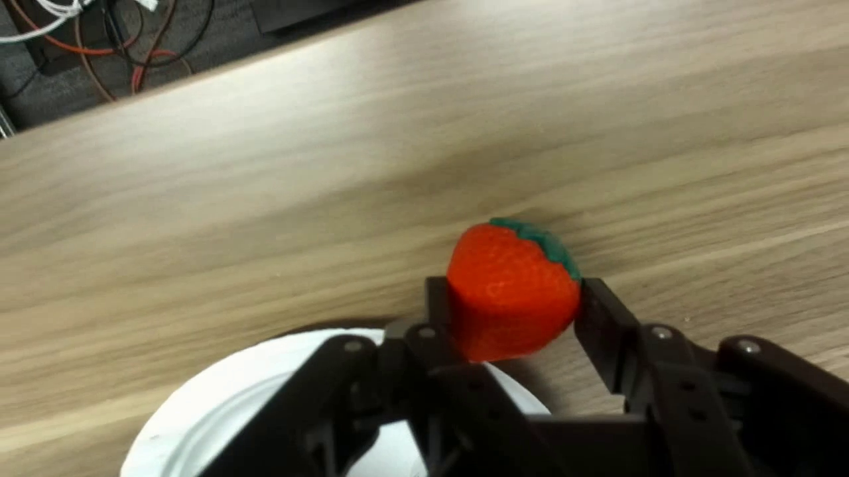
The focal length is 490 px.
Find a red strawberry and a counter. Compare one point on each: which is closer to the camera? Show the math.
Red strawberry: pixel (509, 281), depth ≈ 14.9 cm
Counter: pixel (166, 212), depth ≈ 20.2 cm
Comparison: 14.9 < 20.2
Answer: red strawberry
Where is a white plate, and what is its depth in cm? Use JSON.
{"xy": [232, 377], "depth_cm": 20.0}
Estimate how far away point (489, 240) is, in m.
0.156
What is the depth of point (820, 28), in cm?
18.1
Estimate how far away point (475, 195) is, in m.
0.200
